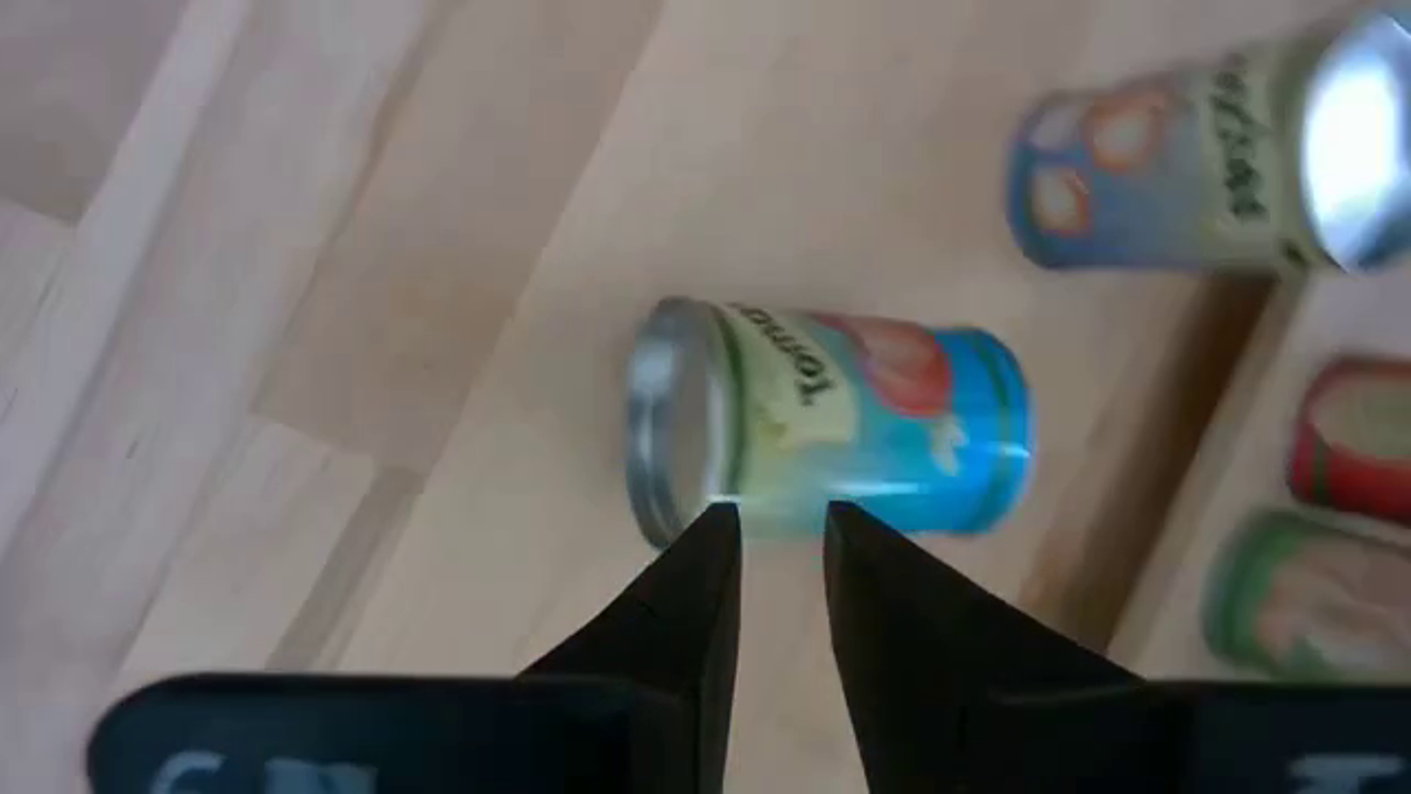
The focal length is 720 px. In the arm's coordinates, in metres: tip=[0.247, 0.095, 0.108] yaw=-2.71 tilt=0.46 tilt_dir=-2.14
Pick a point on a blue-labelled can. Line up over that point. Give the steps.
Blue-labelled can: pixel (801, 409)
Spot straight below the gripper: (599, 431)
Offset right in the picture ≈ 0.034 m
Offset up in the picture ≈ 0.012 m
Picture right, in the arm's axes = (cos(yaw), sin(yaw)) = (cos(-2.71), sin(-2.71)) = (-0.908, -0.418)
Picture up, in the arm's axes = (-sin(yaw), cos(yaw)) = (0.418, -0.908)
Move = offset right × picture right + offset up × picture up = 0.034 × (-0.908, -0.418) + 0.012 × (0.418, -0.908) = (-0.026, -0.025) m
New position = tip + move = (0.247, 0.095) + (-0.026, -0.025) = (0.221, 0.070) m
Distance to move = √((-0.026)² + (-0.025)²) = 0.036 m
Lined up already (within 0.02 m)? 0.036 ≥ 0.02, so no
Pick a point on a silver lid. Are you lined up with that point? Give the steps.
Silver lid: pixel (677, 400)
Spot straight below the gripper: (599, 431)
Offset right in the picture ≈ 0.009 m
Offset up in the picture ≈ 0.013 m
Picture right, in the arm's axes = (cos(yaw), sin(yaw)) = (cos(-2.71), sin(-2.71)) = (-0.908, -0.418)
Picture up, in the arm's axes = (-sin(yaw), cos(yaw)) = (0.418, -0.908)
Move = offset right × picture right + offset up × picture up = 0.009 × (-0.908, -0.418) + 0.013 × (0.418, -0.908) = (-0.003, -0.016) m
New position = tip + move = (0.247, 0.095) + (-0.003, -0.016) = (0.244, 0.079) m
Distance to move = √((-0.003)² + (-0.016)²) = 0.016 m
Lined up (within 0.02 m)? 0.016 < 0.02, so yes
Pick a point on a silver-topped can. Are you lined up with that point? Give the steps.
Silver-topped can: pixel (1226, 164)
Spot straight below the gripper: (599, 431)
Offset right in the picture ≈ 0.151 m
Offset up in the picture ≈ 0.075 m
Picture right, in the arm's axes = (cos(yaw), sin(yaw)) = (cos(-2.71), sin(-2.71)) = (-0.908, -0.418)
Picture up, in the arm's axes = (-sin(yaw), cos(yaw)) = (0.418, -0.908)
Move = offset right × picture right + offset up × picture up = 0.151 × (-0.908, -0.418) + 0.075 × (0.418, -0.908) = (-0.106, -0.131) m
New position = tip + move = (0.247, 0.095) + (-0.106, -0.131) = (0.141, -0.036) m
Distance to move = √((-0.106)² + (-0.131)²) = 0.169 m
Lined up (within 0.02 m)? 0.169 ≥ 0.02, so no
